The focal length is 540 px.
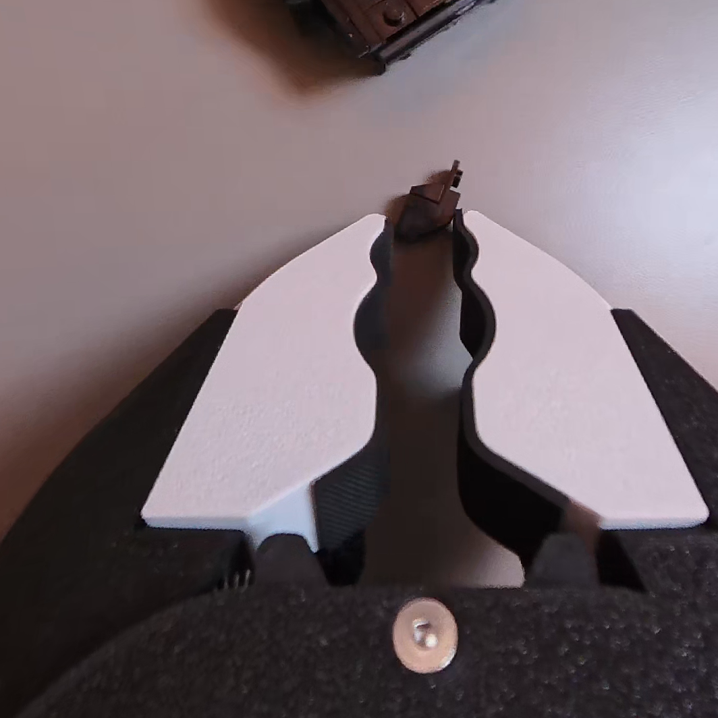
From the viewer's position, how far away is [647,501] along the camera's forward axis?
66 mm

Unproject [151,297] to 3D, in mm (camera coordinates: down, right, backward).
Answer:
(-19, -53, -150)

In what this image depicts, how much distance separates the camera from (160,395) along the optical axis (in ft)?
0.28

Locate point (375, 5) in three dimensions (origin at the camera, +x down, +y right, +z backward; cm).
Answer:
(-8.3, 0.4, -11.2)

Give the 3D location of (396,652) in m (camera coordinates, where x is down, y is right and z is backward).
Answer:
(0.025, 0.004, -0.055)

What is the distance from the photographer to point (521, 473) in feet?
0.23

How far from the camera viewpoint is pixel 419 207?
0.14m

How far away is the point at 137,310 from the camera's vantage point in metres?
0.15

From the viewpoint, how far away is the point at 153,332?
0.15 metres

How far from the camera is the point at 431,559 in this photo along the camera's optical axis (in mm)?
155

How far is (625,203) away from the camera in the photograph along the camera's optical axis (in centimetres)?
14.0

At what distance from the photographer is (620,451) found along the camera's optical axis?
0.07 m
